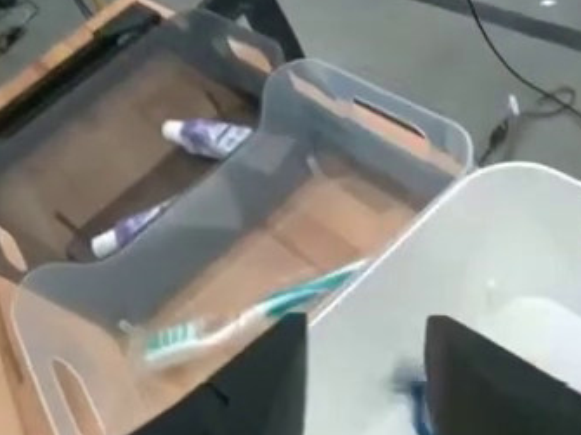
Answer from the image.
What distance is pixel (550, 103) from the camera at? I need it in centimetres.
Around 144.1 centimetres.
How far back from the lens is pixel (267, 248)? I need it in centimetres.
It's roughly 33.9 centimetres from the lens.
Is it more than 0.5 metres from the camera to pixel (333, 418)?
No
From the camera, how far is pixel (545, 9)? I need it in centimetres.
168.2 centimetres from the camera.
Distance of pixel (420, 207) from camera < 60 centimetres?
Yes
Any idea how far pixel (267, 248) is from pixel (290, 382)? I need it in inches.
I'd say 10.2 inches.
